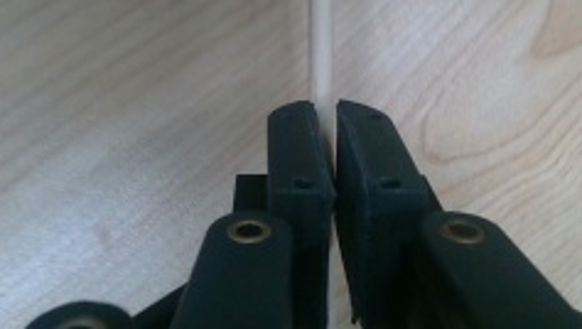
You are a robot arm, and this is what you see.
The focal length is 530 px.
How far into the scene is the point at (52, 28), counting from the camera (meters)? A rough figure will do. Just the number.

0.14

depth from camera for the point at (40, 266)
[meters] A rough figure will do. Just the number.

0.12

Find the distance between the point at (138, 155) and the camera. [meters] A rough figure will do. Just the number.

0.13

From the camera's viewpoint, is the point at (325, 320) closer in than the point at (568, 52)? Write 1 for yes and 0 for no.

1

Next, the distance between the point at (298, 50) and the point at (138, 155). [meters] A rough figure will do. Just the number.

0.05

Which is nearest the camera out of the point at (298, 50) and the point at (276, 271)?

point at (276, 271)

